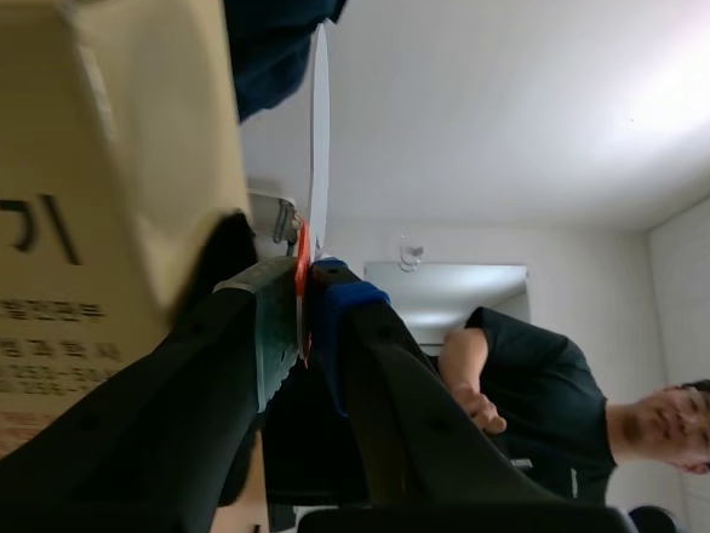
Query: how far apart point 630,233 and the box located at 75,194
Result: 2.79 meters.
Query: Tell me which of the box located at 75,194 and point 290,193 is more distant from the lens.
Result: Point 290,193.
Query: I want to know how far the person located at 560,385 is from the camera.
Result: 0.97 meters.
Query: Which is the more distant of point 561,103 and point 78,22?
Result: Point 561,103.
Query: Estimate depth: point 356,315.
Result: 0.10 meters.
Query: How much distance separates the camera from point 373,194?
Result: 2.24 meters.
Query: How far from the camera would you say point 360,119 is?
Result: 1.66 meters.
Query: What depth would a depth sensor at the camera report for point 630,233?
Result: 2.46 meters.
